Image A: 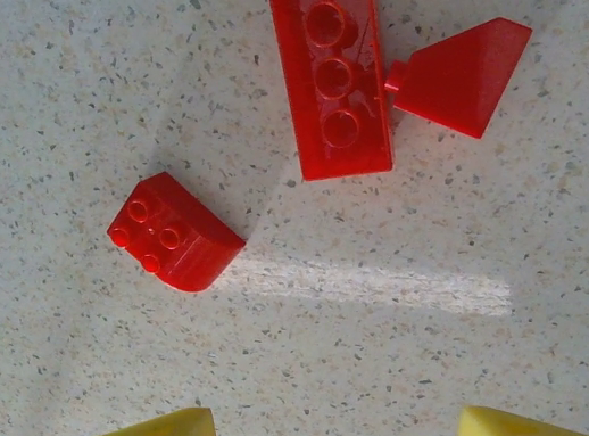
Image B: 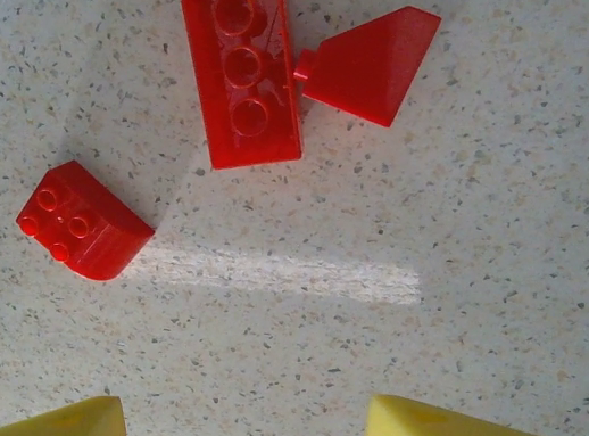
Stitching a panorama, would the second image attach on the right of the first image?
yes
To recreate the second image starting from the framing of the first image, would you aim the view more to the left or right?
right
